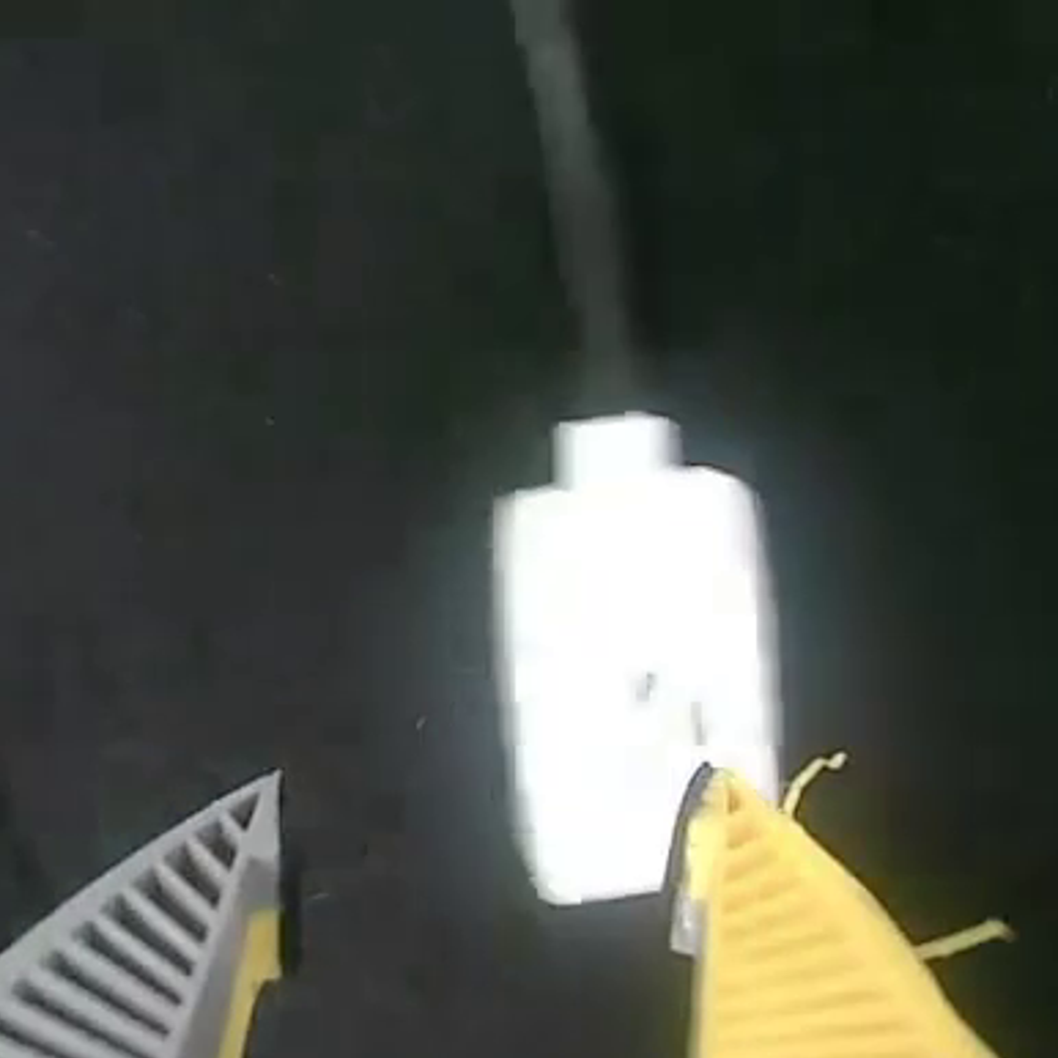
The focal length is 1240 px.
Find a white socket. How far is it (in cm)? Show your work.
Location: (634, 659)
Edge pixels: (612, 418), (661, 884)
Apparent span = sqrt((661 - 612)**2 + (884 - 418)**2) = 469 px
Actual span ~ 6.5 cm
Distance = focal length * actual span / apparent span = 1240 * 6.5 / 469 = 17.2 cm
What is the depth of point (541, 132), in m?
0.166
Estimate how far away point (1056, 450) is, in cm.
16.7
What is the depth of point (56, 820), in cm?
17.4
